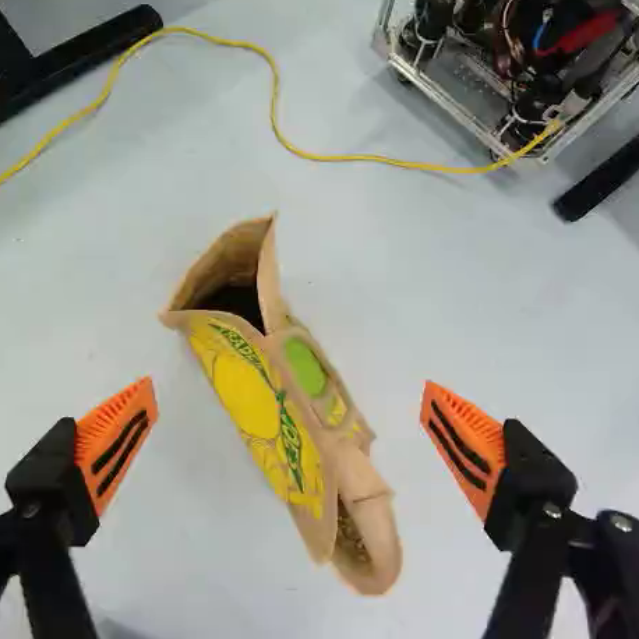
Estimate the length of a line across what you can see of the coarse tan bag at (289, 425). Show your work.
Physical size ~ 44.3 cm
Opposite edges: (208, 248), (366, 593)
Size in the image = sqrt((366 - 208)**2 + (593 - 248)**2) = 379 px
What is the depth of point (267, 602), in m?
0.614
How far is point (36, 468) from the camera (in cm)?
11.2
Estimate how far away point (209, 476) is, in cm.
66.2
